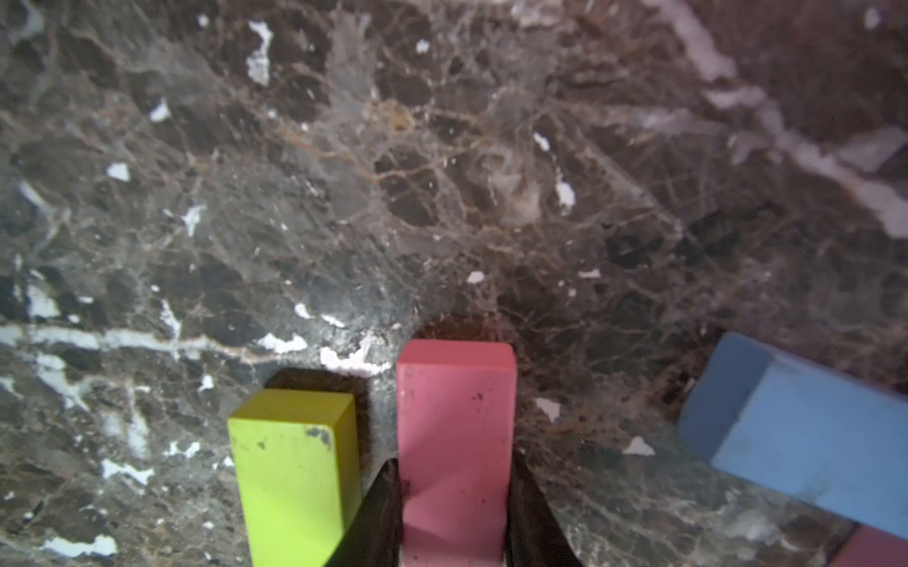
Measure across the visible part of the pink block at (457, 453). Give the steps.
True span: about 2.8 cm
Opposite edges: (399, 453), (511, 453)
Apparent span = 511 - 399 = 112 px
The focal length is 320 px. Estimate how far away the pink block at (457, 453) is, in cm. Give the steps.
Distance = focal length * true span / apparent span = 320 * 2.8 / 112 = 8.0 cm
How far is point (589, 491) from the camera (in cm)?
9.5
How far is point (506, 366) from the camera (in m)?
0.073
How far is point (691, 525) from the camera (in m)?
0.094
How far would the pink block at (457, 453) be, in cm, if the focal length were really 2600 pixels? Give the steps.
Distance = focal length * true span / apparent span = 2600 * 2.8 / 112 = 65.0 cm
